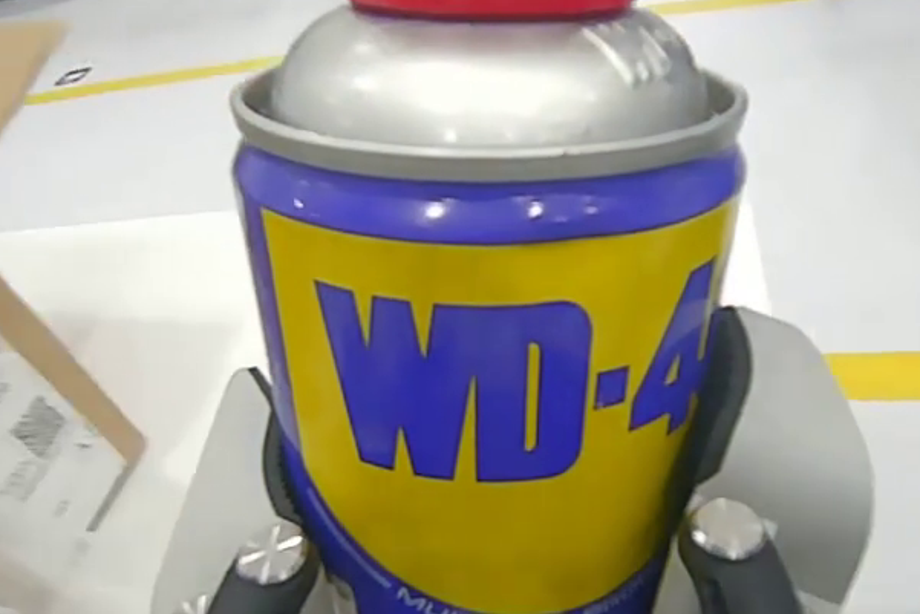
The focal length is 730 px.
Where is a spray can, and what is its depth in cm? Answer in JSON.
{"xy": [487, 178], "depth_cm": 7.0}
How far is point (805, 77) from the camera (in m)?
1.799
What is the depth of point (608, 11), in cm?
7.8
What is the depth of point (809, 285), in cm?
132.9
